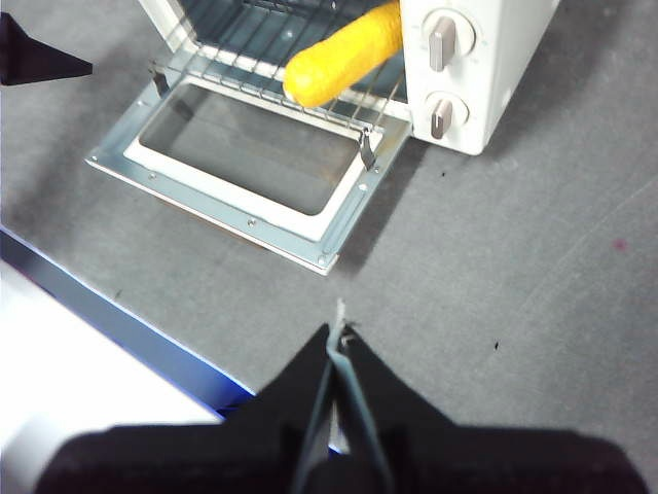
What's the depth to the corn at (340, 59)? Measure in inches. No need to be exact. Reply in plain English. The camera is 14 in from the corn at (340, 59).
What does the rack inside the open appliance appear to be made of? The rack appears to be made of metal wire.
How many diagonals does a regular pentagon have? A regular pentagon has five diagonals.
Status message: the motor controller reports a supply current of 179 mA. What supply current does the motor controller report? The motor controller reports a supply current of 179 mA.
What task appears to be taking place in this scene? Placing or retrieving food in a toaster oven
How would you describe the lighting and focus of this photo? Brightly lit, with a blurred foreground
